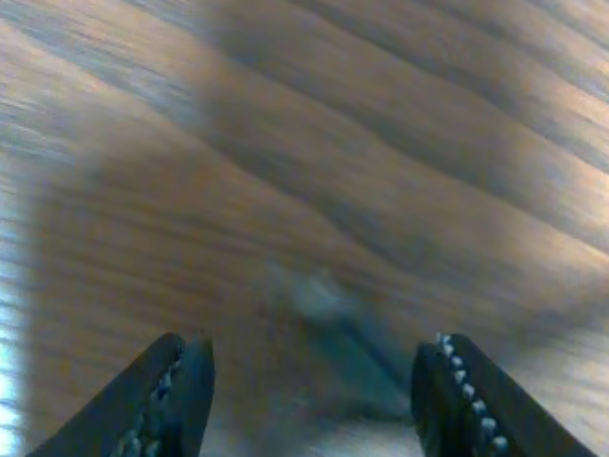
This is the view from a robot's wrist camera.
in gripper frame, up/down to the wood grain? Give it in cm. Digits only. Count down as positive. -4
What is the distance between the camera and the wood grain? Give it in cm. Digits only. 12
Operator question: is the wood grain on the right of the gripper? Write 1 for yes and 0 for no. 1
